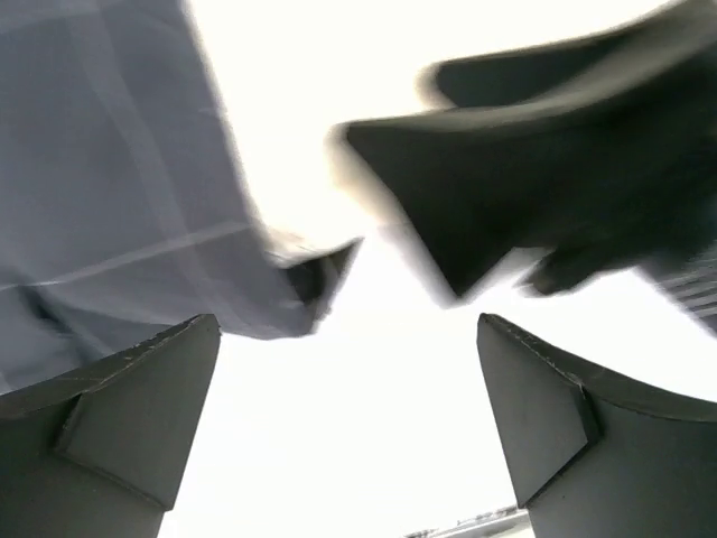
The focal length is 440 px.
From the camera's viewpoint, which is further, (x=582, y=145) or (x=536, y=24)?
(x=536, y=24)

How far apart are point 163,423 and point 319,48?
256mm

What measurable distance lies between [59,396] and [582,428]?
96mm

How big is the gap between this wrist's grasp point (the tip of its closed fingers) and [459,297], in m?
0.042

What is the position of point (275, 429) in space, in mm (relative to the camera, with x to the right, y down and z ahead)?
(-66, 120, 337)

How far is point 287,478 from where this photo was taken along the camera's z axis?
0.347m

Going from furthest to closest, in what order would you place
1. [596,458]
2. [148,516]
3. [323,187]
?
1. [323,187]
2. [148,516]
3. [596,458]

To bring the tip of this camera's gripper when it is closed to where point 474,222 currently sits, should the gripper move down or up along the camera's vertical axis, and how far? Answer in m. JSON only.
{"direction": "up", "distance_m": 0.033}

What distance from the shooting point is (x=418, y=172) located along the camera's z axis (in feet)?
0.484

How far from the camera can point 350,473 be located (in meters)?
0.357

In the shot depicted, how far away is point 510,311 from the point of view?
35.8 centimetres

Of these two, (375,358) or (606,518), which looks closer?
(606,518)

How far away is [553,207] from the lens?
0.127m

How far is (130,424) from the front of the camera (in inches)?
3.75

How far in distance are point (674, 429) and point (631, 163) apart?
0.277ft

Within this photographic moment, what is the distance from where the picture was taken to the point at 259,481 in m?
0.343

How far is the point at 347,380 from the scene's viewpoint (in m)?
0.341

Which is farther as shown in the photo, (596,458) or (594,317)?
(594,317)

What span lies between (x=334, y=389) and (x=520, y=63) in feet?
0.829

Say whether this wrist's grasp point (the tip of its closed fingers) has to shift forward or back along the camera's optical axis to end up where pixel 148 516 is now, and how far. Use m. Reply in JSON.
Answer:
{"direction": "back", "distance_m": 0.046}

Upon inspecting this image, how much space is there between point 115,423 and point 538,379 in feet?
0.301

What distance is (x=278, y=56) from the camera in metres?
0.282

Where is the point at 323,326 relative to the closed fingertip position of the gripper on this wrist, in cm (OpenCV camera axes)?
(-2.2, 2.3, 17.9)

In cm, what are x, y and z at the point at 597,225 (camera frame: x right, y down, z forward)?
(6.8, -1.4, 12.5)

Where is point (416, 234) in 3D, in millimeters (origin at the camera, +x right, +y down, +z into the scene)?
(20, -14, 158)

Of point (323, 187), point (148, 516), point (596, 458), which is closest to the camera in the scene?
point (596, 458)

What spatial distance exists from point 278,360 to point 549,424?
25.7 centimetres
